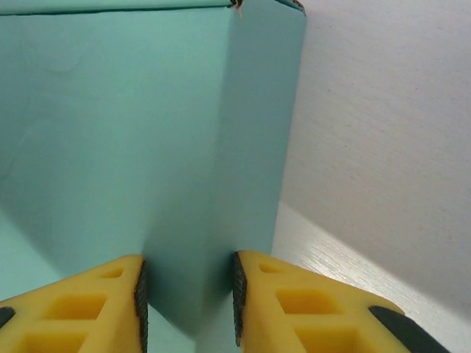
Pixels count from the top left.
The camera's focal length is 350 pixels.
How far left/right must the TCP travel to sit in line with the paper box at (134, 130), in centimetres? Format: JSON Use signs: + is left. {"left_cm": 1.4}
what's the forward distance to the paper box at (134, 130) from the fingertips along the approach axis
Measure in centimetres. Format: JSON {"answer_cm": 0.8}
